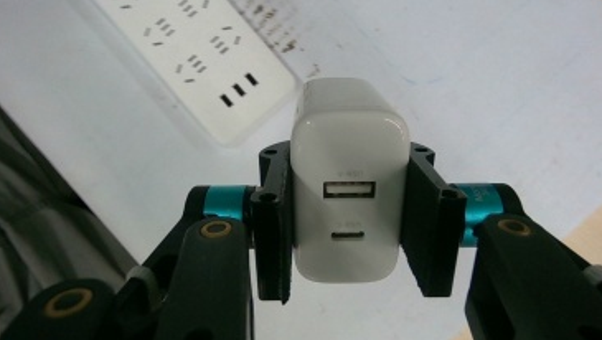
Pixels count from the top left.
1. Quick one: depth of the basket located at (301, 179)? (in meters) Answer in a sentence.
No basket in view, so I can't say.
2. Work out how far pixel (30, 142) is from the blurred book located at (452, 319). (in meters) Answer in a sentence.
I can't see the blurred book here.
3. Find the power strip and give the pixel.
(182, 48)
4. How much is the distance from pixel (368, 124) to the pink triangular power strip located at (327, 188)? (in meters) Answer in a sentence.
I can't see the pink triangular power strip here.
